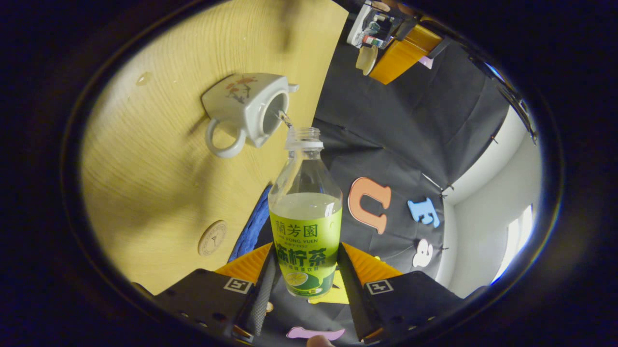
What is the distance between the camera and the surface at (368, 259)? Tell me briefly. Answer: Along the camera's viewing axis, the surface at (368, 259) is 3.8 inches out.
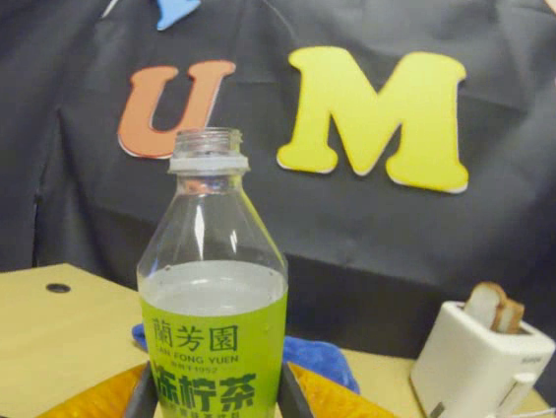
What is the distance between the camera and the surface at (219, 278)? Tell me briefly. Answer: Along the camera's viewing axis, the surface at (219, 278) is 3.9 inches out.
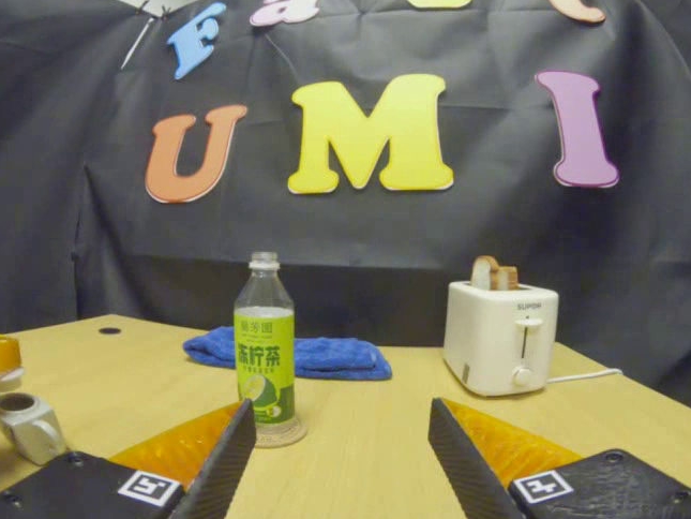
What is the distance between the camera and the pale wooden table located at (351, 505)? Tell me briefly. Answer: Along the camera's viewing axis, the pale wooden table located at (351, 505) is 8.2 inches out.
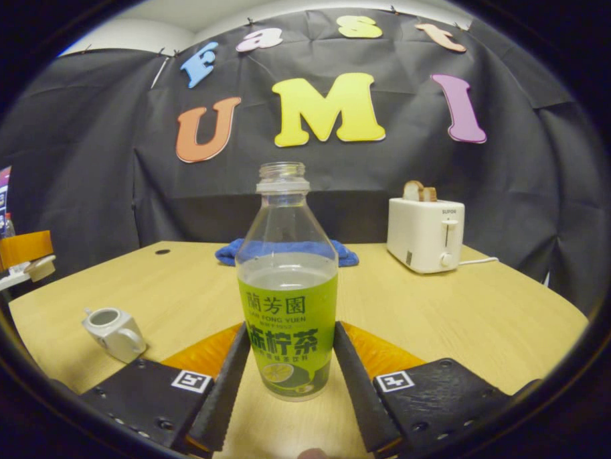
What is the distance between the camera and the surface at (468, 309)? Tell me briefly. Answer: Along the camera's viewing axis, the surface at (468, 309) is 9.4 inches out.
